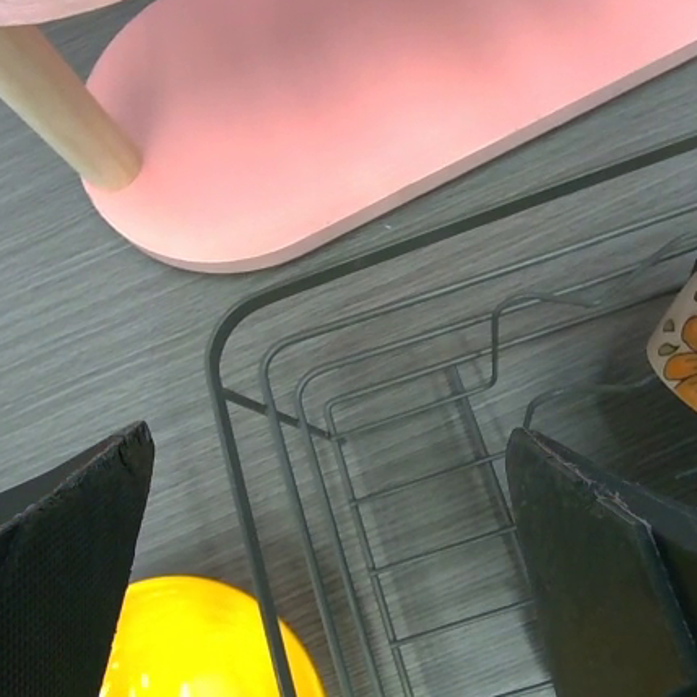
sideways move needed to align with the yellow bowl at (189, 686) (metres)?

0.07 m to the left

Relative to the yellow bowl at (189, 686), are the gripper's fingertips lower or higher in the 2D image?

higher

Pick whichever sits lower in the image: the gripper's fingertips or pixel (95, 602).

pixel (95, 602)

